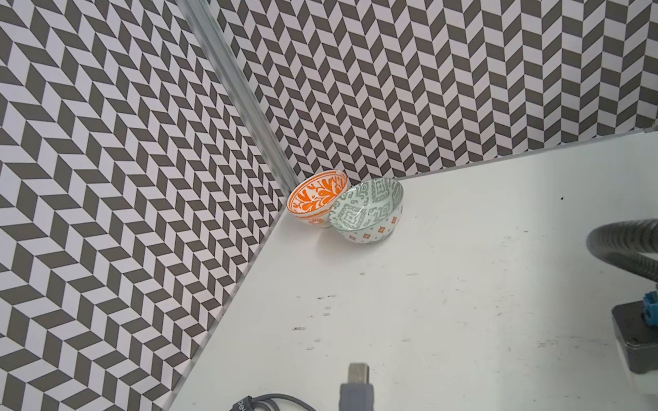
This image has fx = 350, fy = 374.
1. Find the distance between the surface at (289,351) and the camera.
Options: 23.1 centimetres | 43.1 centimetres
43.1 centimetres
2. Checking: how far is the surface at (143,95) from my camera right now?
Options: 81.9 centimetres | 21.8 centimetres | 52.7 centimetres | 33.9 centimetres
52.7 centimetres
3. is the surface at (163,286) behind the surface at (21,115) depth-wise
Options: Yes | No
Yes
